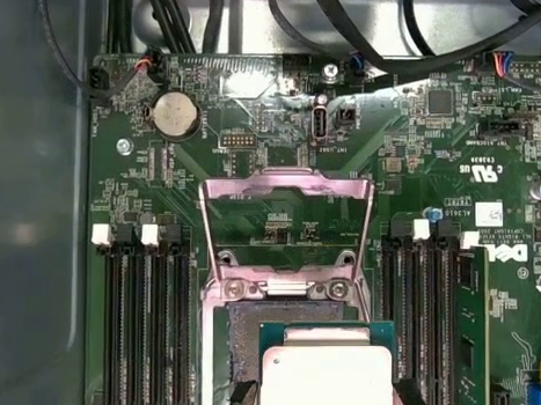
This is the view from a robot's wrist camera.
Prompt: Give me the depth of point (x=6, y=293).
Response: 15.6 cm

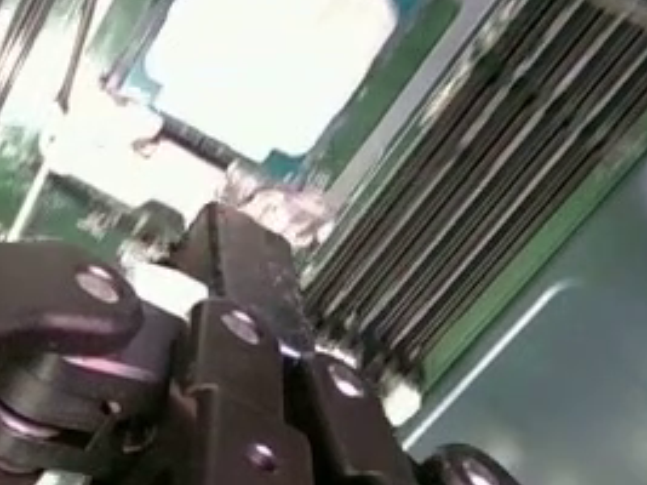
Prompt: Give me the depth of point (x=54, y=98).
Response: 22.0 cm

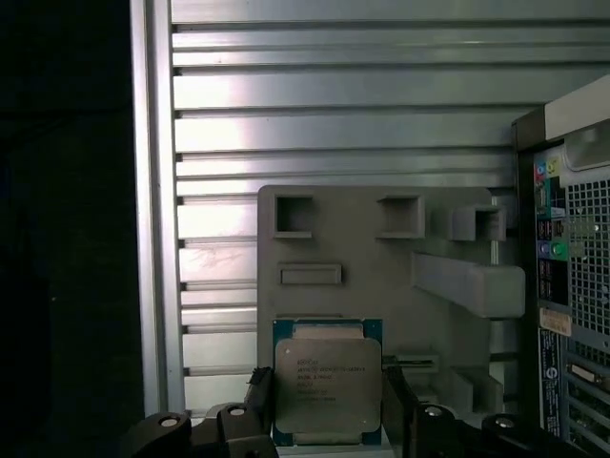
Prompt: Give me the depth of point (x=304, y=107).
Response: 35.0 cm

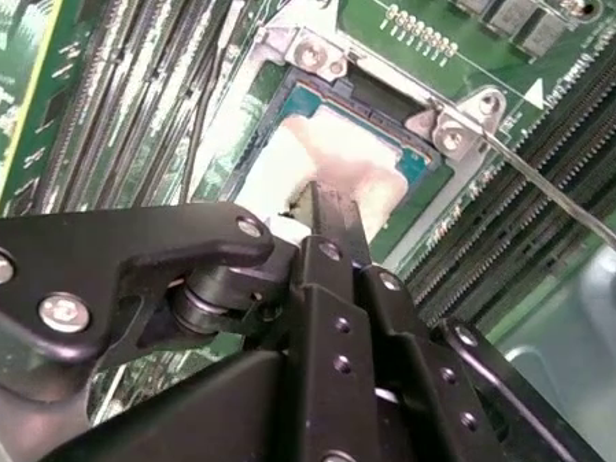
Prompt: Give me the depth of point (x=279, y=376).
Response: 8.6 cm

